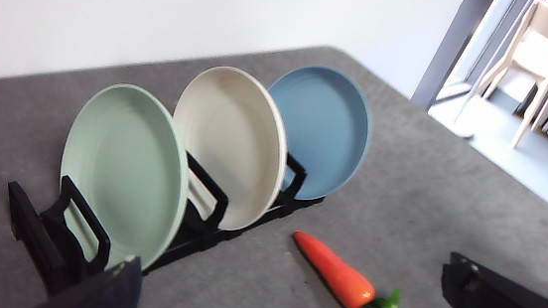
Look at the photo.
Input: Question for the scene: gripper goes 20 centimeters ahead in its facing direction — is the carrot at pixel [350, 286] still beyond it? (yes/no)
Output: Yes
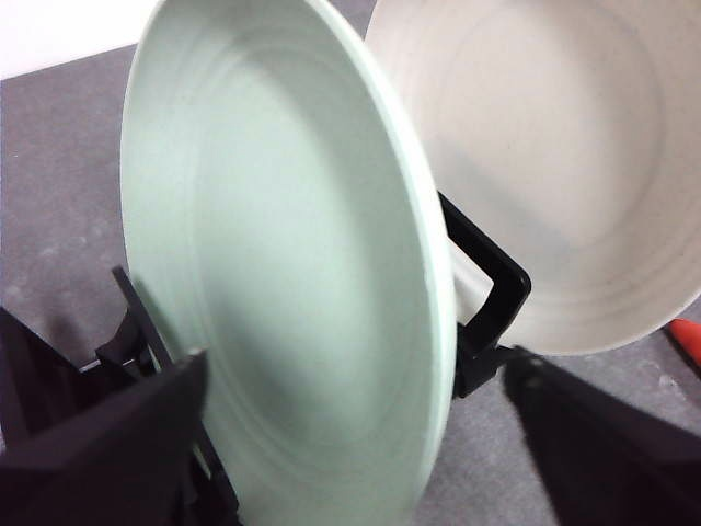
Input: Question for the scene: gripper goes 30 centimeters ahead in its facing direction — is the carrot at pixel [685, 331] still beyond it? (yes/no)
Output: No
